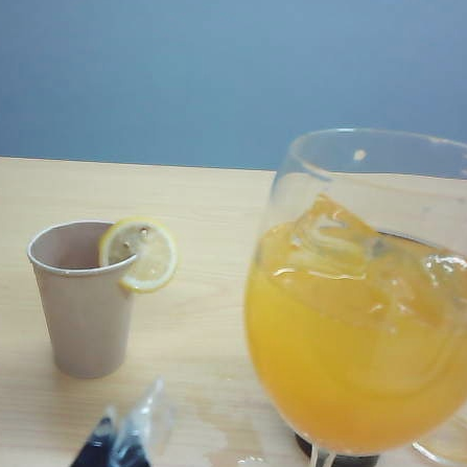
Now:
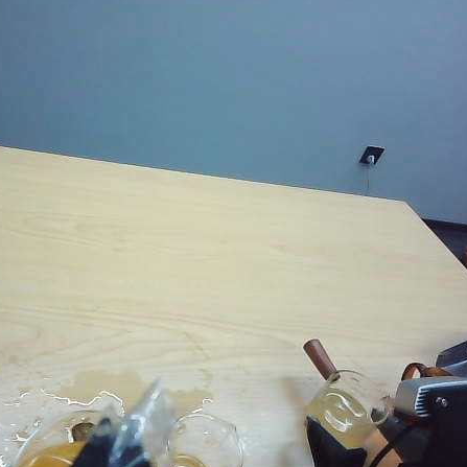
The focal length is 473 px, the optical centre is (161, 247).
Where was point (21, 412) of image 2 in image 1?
[218, 351]
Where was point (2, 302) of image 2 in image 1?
[182, 266]
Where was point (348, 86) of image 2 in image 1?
out of view
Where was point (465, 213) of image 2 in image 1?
out of view
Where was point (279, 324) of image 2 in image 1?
out of view
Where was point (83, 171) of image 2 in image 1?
[243, 177]
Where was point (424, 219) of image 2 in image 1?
out of view
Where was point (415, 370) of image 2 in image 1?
out of view
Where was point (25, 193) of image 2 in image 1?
[191, 193]
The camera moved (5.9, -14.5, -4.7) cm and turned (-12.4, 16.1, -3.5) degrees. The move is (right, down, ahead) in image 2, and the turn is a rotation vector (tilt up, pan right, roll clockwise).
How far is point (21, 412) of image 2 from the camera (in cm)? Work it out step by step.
In image 1: (218, 351)
Lens distortion: small
Corrected for the turn = (218, 351) rotated by (12.4, -16.1, 3.5) degrees = (81, 246)
Disparity in y = 246 - 412 = -166 px
Pixels from centre = 246 - 247 = -1 px
Depth = (focal length × move down - pixels from centre × move ahead) / disparity = (473 × (-14.5) - (-1) × (-4.7)) / (-166) = (-6858.5 - 4.7) / (-166) = -6863.2 / (-166) = 41.3 cm
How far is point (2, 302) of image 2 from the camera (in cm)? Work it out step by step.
In image 1: (182, 266)
Lens distortion: small
Corrected for the turn = (182, 266) rotated by (12.4, -16.1, 3.5) degrees = (48, 158)
Disparity in y = 158 - 302 = -144 px
Pixels from centre = 158 - 247 = -89 px
Depth = (focal length × move down - pixels from centre × move ahead) / disparity = (473 × (-14.5) - (-89) × (-4.7)) / (-144) = (-6858.5 - 418.3) / (-144) = -7276.8 / (-144) = 50.5 cm
